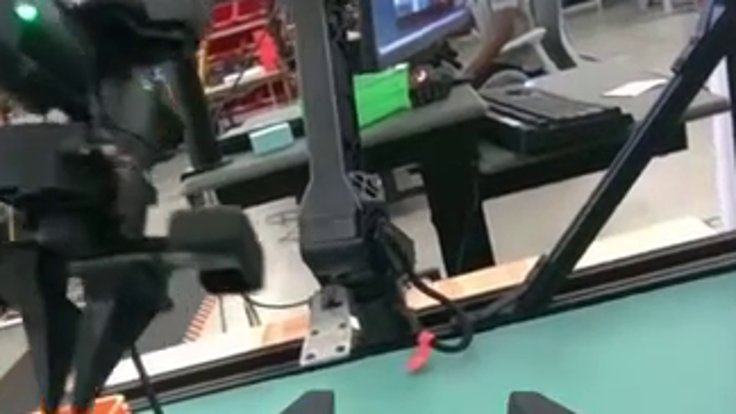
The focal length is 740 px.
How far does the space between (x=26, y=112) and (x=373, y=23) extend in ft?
1.85

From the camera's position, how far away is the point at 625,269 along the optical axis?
702mm

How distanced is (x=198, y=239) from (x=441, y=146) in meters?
0.71

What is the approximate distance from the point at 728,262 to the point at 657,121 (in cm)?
15.1

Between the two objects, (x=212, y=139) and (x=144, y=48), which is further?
(x=212, y=139)

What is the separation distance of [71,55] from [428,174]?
2.330ft

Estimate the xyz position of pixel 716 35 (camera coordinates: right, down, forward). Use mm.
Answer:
(284, -138, 620)

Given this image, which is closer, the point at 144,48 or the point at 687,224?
the point at 144,48

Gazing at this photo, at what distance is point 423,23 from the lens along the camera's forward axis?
1.15m

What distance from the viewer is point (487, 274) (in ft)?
2.65

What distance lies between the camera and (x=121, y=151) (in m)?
0.41

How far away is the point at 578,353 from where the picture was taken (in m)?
0.61

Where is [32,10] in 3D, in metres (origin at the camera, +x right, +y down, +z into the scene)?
(-0.173, -0.101, 0.389)

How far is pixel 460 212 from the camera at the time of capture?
1.08 metres

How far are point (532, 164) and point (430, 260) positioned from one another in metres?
0.20

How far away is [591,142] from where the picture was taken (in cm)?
102.4

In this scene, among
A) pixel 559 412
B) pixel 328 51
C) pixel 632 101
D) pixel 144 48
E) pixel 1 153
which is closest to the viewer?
pixel 559 412

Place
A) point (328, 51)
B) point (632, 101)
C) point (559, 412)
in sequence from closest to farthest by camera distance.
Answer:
point (559, 412), point (328, 51), point (632, 101)

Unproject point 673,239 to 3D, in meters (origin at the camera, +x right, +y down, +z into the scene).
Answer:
(0.298, 0.033, 0.723)

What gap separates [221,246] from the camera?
15.03 inches

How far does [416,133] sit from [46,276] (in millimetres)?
724

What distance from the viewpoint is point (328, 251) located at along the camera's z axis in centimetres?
65.2

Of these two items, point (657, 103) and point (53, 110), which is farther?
point (657, 103)
